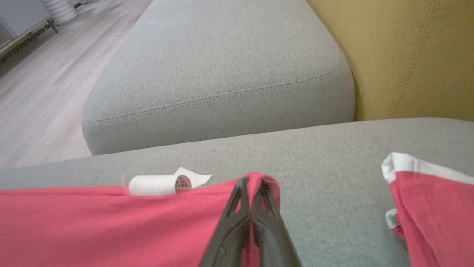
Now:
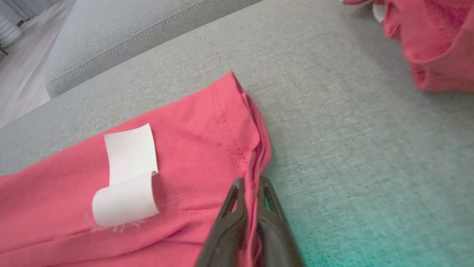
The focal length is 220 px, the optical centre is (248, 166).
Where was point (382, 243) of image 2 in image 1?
out of view
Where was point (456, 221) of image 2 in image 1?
out of view
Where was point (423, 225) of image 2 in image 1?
out of view
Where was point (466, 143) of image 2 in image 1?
out of view
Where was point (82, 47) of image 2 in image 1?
[125, 98]
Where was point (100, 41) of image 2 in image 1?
[143, 99]
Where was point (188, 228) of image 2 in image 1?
out of view
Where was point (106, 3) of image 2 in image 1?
[159, 57]
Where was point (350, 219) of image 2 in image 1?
out of view
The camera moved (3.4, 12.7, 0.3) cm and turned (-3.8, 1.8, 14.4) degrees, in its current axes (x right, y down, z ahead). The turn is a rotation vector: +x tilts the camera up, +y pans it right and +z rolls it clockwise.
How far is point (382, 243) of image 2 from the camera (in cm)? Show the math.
In image 1: out of view, so can't triangulate
Depth by eye: about 8.2 cm
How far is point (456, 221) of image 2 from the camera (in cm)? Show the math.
In image 1: out of view, so can't triangulate
Depth by eye: about 7.9 cm
